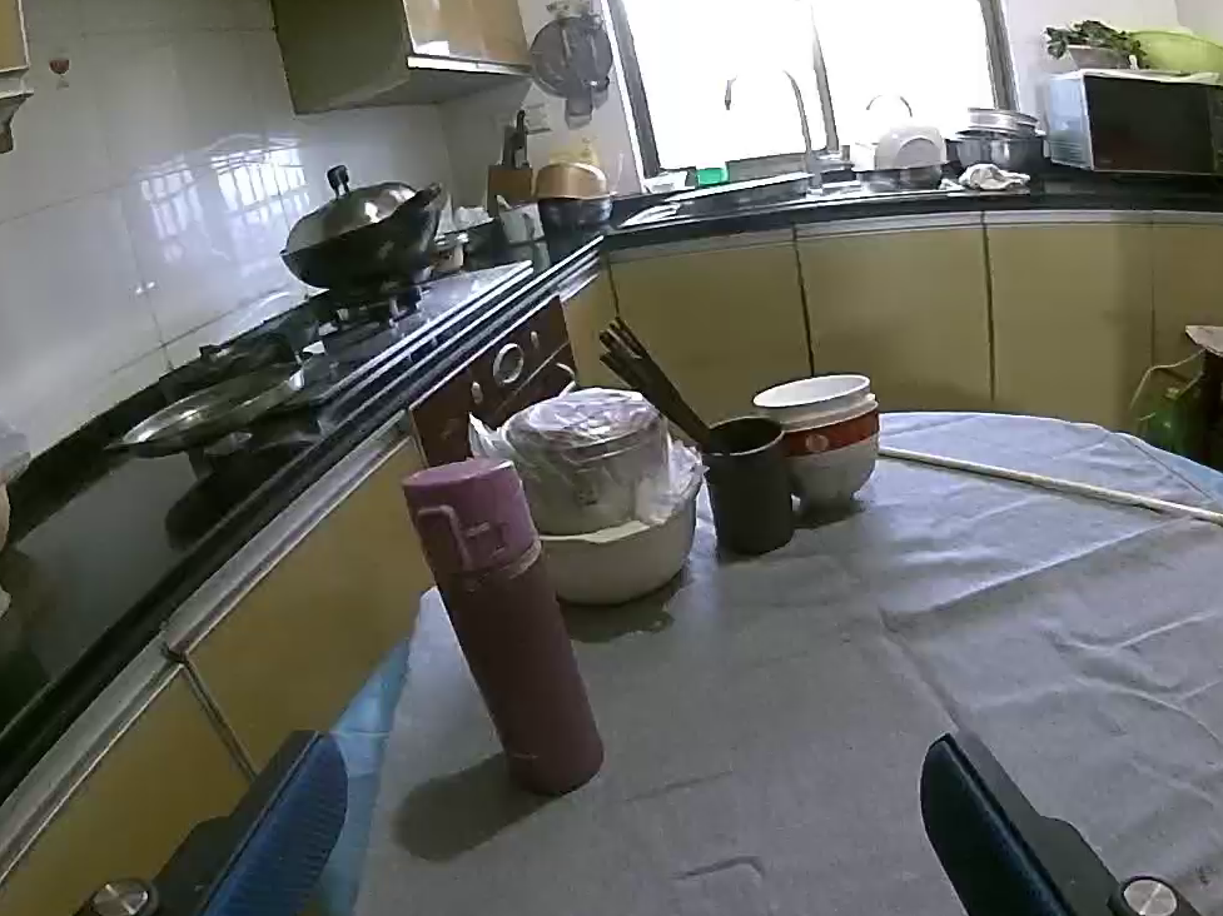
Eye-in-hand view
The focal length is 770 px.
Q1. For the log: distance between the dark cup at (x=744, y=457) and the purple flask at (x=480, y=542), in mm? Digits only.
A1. 321

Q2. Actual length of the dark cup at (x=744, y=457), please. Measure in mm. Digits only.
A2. 129

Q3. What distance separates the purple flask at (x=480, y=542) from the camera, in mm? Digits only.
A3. 389

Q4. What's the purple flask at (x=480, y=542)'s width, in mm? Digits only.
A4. 59

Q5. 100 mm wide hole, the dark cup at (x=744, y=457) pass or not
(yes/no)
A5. Yes

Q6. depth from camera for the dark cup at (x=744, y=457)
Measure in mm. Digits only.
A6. 651

